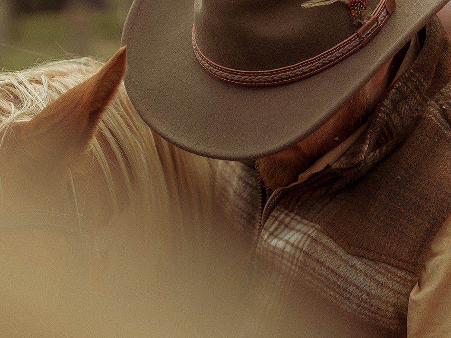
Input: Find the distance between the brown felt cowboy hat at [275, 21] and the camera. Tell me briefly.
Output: In camera coordinates, the brown felt cowboy hat at [275, 21] has a depth of 117.5 cm.
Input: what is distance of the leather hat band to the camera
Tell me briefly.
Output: From where the picture was taken, the leather hat band is about 118.0 cm away.
